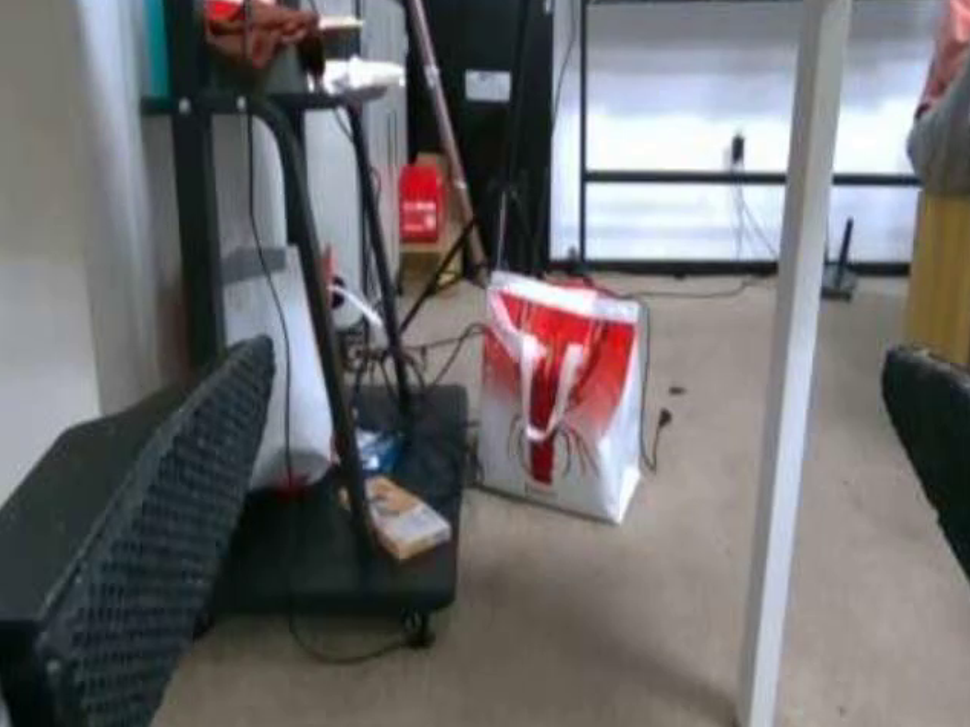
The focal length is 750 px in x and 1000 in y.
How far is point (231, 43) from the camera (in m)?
0.974
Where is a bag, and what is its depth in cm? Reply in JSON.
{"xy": [563, 346], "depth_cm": 133.9}
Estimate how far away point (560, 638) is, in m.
1.093
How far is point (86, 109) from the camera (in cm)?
86.8
